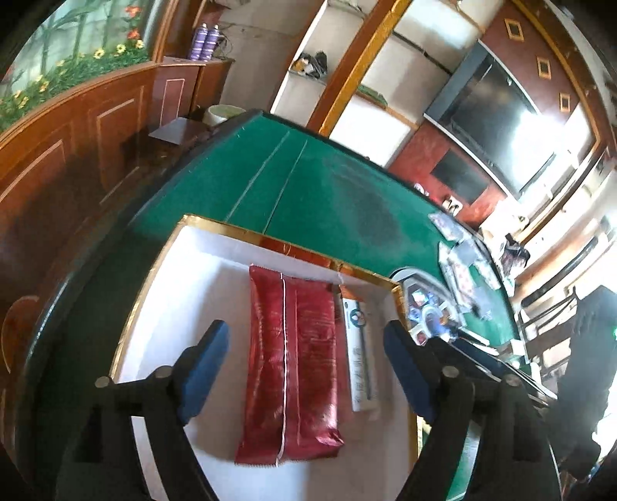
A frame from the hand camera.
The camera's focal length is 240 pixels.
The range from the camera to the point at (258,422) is 133 millimeters.
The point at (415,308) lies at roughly 296 millimeters from the camera.
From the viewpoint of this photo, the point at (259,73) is 1126 millimeters away.
